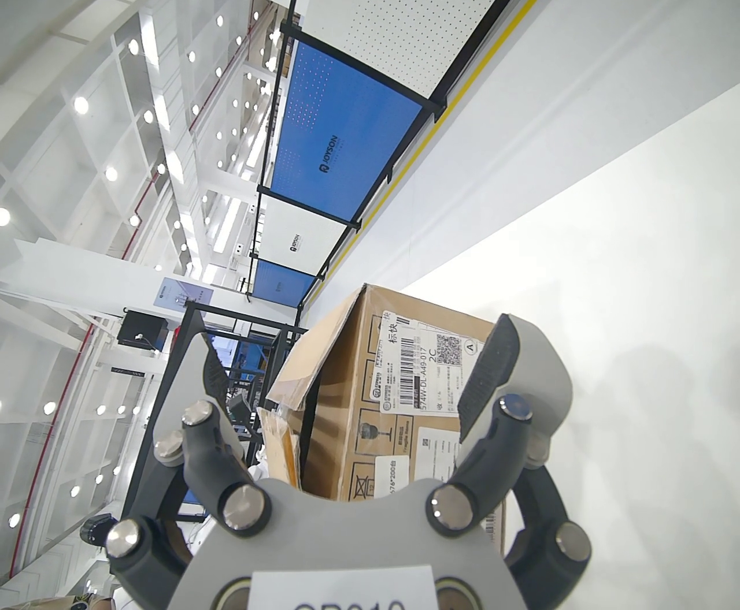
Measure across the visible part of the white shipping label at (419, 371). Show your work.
Actual size ≈ 7.7 cm
Edges: (406, 414), (433, 327)
Size in pixels = √((433 - 406)² + (414 - 327)²) = 91 px
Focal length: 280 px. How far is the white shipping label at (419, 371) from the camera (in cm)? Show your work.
Distance from the camera = focal length · actual size / size in pixels = 280 · 7.7 / 91 = 23.7 cm
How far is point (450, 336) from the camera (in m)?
0.257
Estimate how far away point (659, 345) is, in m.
0.174
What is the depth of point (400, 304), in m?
0.244
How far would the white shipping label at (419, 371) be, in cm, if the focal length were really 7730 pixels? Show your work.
Distance from the camera = focal length · actual size / size in pixels = 7730 · 7.7 / 91 = 654.1 cm
